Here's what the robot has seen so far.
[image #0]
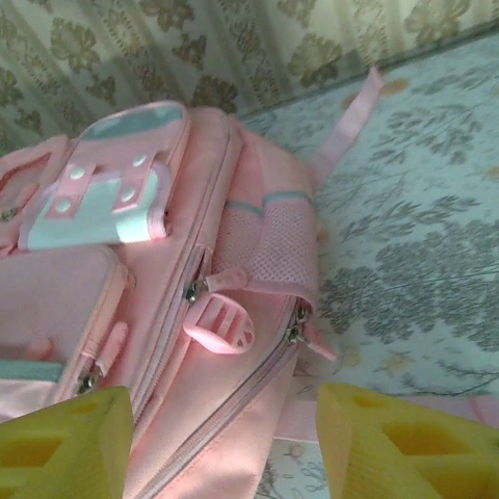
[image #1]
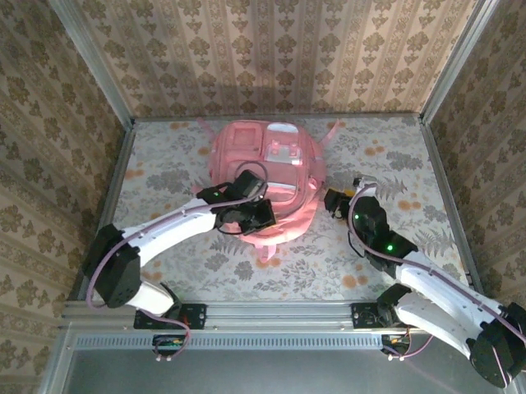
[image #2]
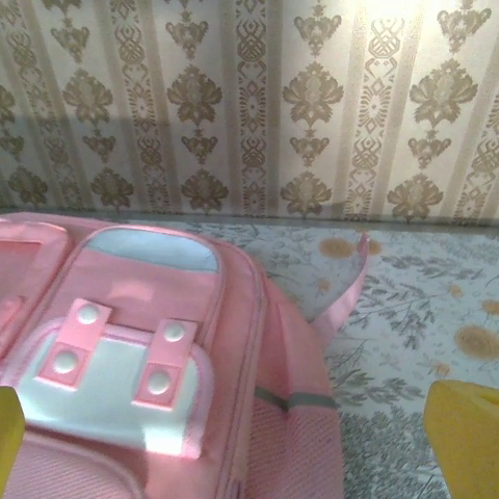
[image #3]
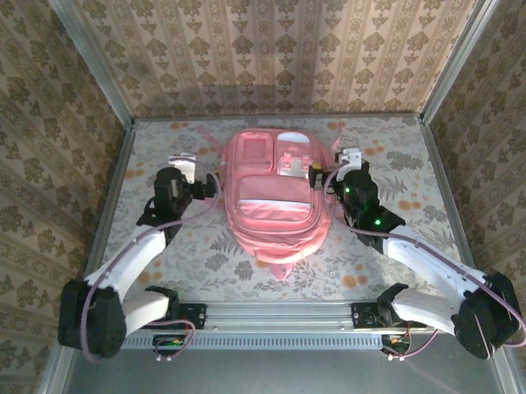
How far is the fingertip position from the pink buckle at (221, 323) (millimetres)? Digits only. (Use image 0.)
129
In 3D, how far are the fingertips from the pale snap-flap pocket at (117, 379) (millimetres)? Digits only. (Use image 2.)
162
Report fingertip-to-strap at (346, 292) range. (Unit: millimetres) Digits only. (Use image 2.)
346
